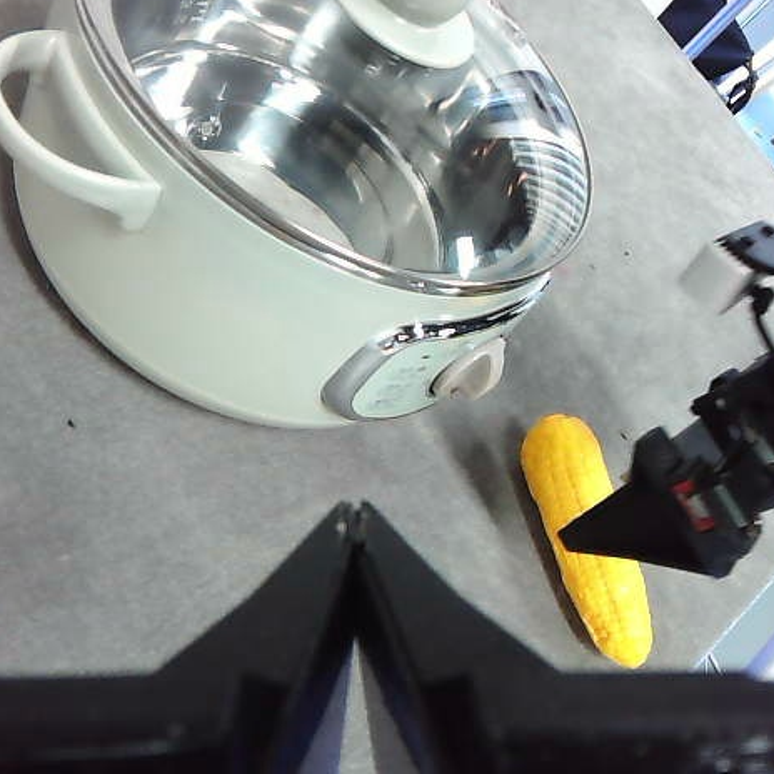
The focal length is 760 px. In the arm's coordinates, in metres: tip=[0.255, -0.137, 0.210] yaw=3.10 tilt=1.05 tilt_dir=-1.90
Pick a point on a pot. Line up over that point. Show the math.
Pot: pixel (224, 291)
Where the gripper would land: (115, 738)
Gap right in the picture ≈ -0.005 m (as if seen from straight overhead; perspective puts the point's pixel right of the landing spot)
Gap up in the picture ≈ 0.130 m
Picture right, in the arm's axes = (cos(yaw), sin(yaw)) = (cos(3.10), sin(3.10)) = (-0.999, 0.042)
Picture up, in the arm's axes = (-sin(yaw), cos(yaw)) = (-0.042, -0.999)
Move = gap right * picture right + gap up * picture up = -0.005 * (-0.999, 0.042) + 0.130 * (-0.042, -0.999) = (0.000, -0.130) m
New position = tip + move = (0.255, -0.137) + (0.000, -0.130) = (0.255, -0.267) m
Distance to move = sqrt(0.000^2 + (-0.130)^2) = 0.130 m
Lined up already (within 0.02 m)? 0.130 >= 0.02, so no
